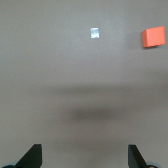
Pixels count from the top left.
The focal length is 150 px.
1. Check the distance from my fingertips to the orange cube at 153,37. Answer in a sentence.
The distance separating the orange cube at 153,37 from the fingertips is 38.1 centimetres.
